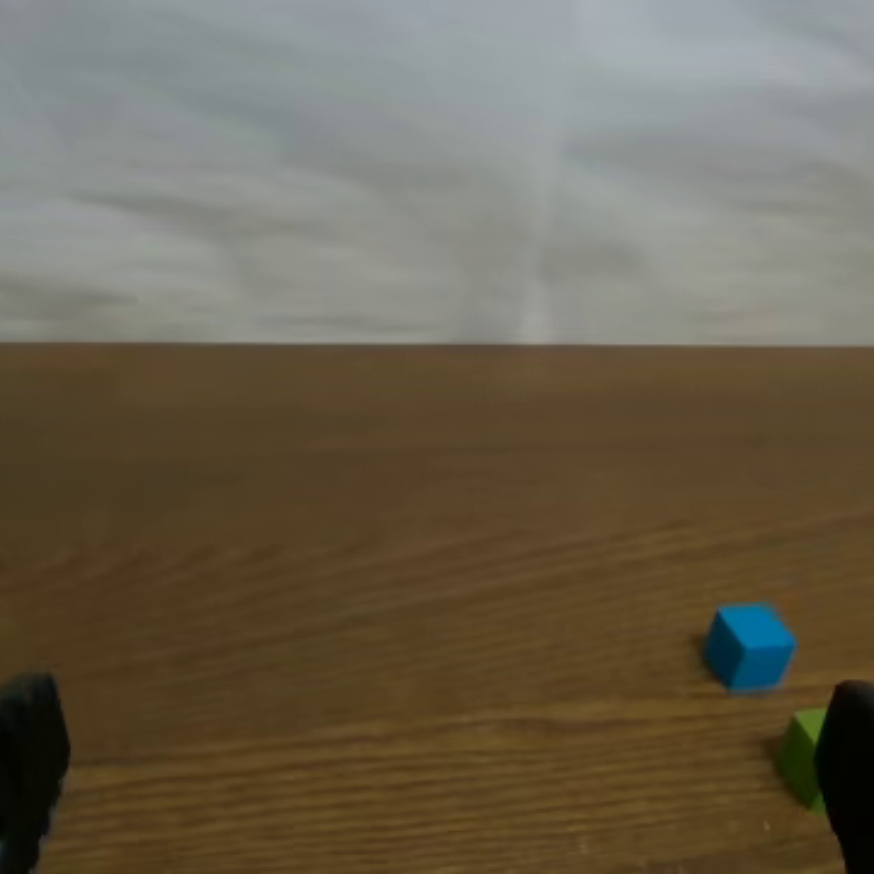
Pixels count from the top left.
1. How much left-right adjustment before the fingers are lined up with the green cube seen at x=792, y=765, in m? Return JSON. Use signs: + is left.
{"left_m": -0.134}
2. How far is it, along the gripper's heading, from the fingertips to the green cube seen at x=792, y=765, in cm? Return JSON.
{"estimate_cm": 15.8}
